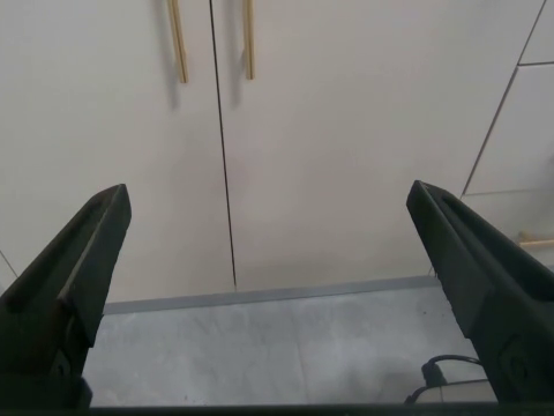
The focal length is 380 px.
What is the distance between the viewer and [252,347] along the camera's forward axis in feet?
2.624

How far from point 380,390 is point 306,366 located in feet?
0.477

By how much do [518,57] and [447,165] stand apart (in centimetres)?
17.3

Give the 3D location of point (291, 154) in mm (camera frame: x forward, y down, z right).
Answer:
(570, -80, 19)

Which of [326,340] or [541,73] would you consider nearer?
[541,73]

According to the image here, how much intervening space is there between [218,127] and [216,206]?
0.142 meters

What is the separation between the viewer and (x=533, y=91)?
1.858 feet

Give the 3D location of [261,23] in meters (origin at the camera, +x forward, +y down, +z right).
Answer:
(0.445, -0.216, -0.020)

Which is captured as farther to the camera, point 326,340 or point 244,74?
point 326,340

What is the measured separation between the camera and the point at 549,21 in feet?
1.654

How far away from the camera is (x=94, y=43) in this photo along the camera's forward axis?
1.397ft

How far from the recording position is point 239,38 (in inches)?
17.74

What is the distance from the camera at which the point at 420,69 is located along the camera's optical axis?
1.694 ft

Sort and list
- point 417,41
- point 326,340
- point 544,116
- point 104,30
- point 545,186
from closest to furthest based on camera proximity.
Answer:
point 104,30 → point 417,41 → point 544,116 → point 545,186 → point 326,340

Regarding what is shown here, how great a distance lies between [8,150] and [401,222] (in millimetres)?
638

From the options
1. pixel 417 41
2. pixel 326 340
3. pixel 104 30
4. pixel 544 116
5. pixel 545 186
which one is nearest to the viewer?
pixel 104 30

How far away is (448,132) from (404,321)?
17.86 inches

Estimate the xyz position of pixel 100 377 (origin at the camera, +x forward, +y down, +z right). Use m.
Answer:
(0.733, 0.346, -0.360)

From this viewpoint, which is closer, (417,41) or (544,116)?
(417,41)

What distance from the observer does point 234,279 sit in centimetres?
74.0

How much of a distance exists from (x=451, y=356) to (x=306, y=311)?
1.002ft

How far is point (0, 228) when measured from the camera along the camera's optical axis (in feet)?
1.883

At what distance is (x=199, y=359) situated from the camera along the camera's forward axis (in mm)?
772
